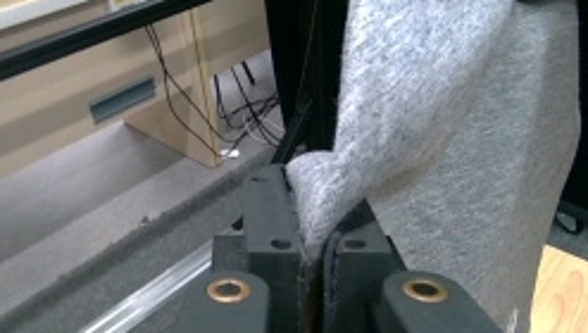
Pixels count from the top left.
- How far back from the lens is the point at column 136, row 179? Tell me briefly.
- The estimated depth of the point at column 136, row 179 from the camera is 68.9 inches.
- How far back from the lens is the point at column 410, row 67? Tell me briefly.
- The estimated depth of the point at column 410, row 67 from the camera is 4.0 inches.
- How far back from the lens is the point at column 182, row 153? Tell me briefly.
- The estimated depth of the point at column 182, row 153 from the camera is 74.4 inches.
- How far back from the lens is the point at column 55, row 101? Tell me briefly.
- The estimated depth of the point at column 55, row 101 from the camera is 50.1 inches.
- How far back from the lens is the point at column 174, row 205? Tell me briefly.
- The estimated depth of the point at column 174, row 205 from the camera is 64.0 inches.
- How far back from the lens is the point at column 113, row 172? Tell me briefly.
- The estimated depth of the point at column 113, row 172 from the camera is 70.6 inches.
